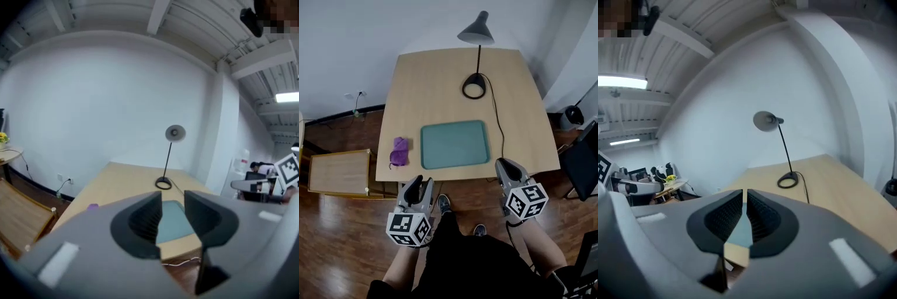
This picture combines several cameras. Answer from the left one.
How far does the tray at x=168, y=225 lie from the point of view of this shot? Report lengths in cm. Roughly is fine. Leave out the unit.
32
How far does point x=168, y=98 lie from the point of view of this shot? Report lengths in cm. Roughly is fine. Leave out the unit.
100
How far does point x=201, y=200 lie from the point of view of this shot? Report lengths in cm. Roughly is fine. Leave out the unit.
7
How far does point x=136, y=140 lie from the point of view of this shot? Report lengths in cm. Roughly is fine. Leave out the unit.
102
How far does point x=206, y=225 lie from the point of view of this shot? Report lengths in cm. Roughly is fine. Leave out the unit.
6
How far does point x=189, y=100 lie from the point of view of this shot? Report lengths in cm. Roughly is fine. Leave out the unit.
104
